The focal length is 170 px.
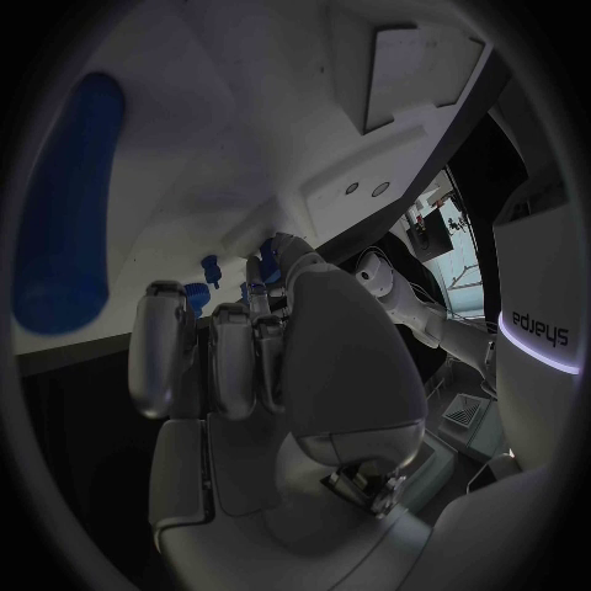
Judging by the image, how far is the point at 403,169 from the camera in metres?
0.127

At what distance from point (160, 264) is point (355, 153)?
148 mm

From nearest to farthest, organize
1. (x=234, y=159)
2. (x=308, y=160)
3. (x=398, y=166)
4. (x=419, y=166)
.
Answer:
1. (x=234, y=159)
2. (x=308, y=160)
3. (x=398, y=166)
4. (x=419, y=166)

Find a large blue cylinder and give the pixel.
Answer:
[68, 203]

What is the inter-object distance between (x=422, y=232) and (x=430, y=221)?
0.129 metres

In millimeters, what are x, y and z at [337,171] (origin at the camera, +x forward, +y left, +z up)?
(101, -33, 69)

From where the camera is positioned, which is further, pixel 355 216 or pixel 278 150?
pixel 355 216

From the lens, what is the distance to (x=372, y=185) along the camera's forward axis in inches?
5.19

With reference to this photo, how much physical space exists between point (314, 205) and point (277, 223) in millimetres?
32

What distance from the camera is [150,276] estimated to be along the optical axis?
9.5cm

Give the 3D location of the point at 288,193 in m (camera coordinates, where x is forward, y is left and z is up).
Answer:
(0.106, 0.002, 0.056)

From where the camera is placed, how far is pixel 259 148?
0.065 meters

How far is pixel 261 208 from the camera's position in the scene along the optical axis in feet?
0.350

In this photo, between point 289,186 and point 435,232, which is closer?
point 289,186

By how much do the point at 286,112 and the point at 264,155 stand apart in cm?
2.1

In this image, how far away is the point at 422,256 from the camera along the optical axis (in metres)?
1.319

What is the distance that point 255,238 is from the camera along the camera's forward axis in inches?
5.05

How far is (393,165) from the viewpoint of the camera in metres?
0.113
